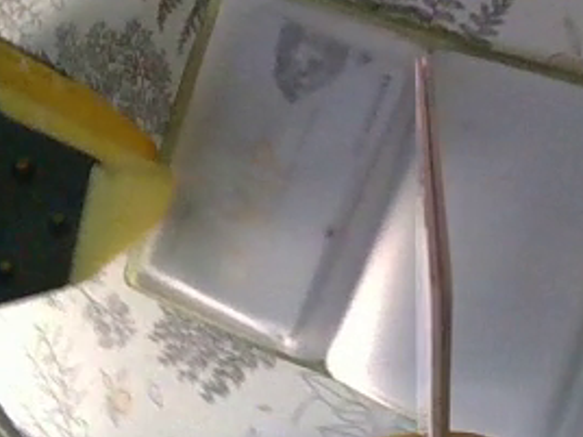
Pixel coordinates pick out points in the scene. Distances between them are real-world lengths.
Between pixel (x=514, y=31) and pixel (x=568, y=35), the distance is 1.6 cm.
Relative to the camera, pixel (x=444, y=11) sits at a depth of 24.5 cm.
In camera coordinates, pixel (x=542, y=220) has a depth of 21.4 cm.
